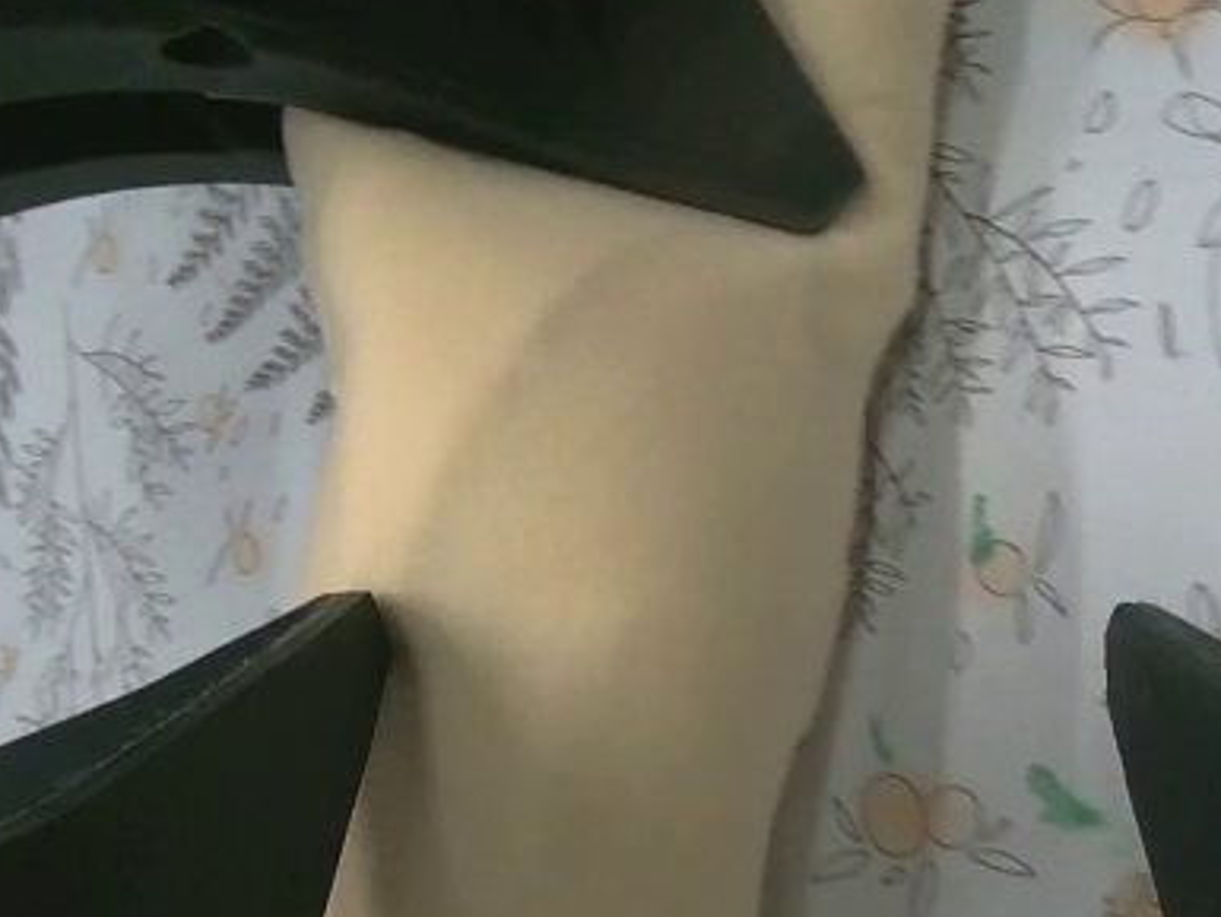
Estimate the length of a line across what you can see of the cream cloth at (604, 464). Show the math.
Real size ≈ 6.8 cm
Opposite edges: (340, 423), (850, 502)
Size in the image = √((850 − 340)² + (502 − 423)²) = 516 px
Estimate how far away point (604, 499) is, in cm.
14.7
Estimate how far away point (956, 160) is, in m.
0.196
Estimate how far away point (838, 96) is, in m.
0.167
